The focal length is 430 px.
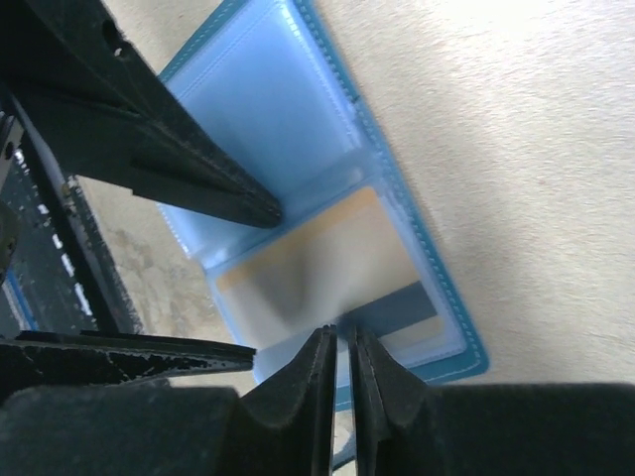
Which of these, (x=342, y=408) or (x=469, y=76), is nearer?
(x=469, y=76)

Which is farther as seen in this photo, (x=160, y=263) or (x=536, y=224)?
(x=160, y=263)

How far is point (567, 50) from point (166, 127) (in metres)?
0.112

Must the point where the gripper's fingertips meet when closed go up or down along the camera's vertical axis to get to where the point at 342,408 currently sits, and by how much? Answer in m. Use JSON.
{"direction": "down", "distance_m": 0.032}

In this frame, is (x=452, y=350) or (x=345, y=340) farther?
(x=345, y=340)

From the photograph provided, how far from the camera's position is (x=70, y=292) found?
0.851ft

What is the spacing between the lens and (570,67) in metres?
0.113

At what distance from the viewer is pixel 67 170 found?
0.493 ft

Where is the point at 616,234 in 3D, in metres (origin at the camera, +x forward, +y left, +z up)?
(0.114, -0.084, 0.001)

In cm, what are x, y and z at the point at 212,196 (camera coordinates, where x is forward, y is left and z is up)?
(15.1, 3.6, 1.4)

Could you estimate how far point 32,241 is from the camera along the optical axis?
27.1 cm

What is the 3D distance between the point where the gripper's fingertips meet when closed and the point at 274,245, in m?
0.049

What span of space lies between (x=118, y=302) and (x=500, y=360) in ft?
0.658

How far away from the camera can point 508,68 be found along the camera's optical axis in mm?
121

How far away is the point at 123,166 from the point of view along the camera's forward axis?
0.141 m

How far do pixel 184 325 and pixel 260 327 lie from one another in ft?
0.183

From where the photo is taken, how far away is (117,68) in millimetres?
107

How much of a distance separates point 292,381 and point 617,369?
0.325ft

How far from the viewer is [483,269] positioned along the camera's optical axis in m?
0.136

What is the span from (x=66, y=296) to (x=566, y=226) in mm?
264

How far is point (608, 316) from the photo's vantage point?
0.119m

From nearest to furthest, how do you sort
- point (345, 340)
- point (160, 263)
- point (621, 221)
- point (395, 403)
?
point (395, 403) → point (621, 221) → point (345, 340) → point (160, 263)

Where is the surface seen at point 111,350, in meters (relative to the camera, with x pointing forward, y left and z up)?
(0.103, 0.048, -0.026)

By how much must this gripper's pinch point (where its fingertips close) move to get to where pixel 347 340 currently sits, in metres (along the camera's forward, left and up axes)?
(0.017, -0.003, -0.001)

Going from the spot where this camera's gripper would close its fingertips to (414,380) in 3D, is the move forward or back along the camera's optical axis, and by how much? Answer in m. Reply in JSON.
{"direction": "back", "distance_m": 0.056}

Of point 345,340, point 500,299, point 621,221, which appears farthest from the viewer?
point 345,340
